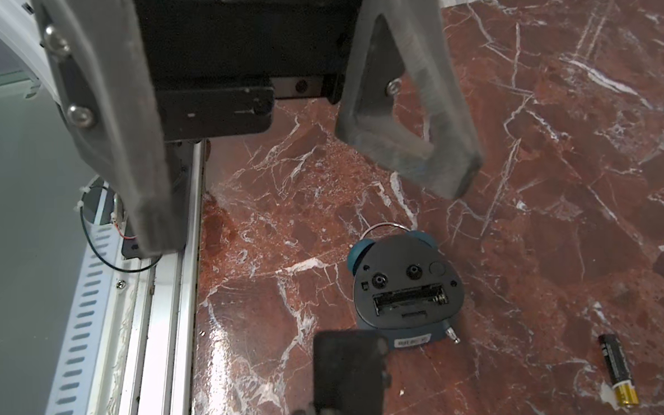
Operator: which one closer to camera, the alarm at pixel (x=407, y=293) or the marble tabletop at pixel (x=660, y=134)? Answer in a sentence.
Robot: Measured from the camera, the closer of the alarm at pixel (x=407, y=293) and the marble tabletop at pixel (x=660, y=134) is the alarm.
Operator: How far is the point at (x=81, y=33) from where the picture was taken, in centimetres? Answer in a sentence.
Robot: Seen from the camera, the point at (x=81, y=33) lies at a depth of 7.6 centimetres.
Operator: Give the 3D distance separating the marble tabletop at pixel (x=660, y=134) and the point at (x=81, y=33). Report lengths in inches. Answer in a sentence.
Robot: A straight line from the marble tabletop at pixel (x=660, y=134) to the point at (x=81, y=33) would be 21.8 inches long.
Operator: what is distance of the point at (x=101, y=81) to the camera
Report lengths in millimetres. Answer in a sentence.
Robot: Seen from the camera, the point at (x=101, y=81) lies at a depth of 74 millimetres.
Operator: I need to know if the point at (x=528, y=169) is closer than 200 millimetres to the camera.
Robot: No.
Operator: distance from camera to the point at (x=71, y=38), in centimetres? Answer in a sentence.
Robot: From the viewpoint of this photo, the point at (x=71, y=38) is 7.9 centimetres away.
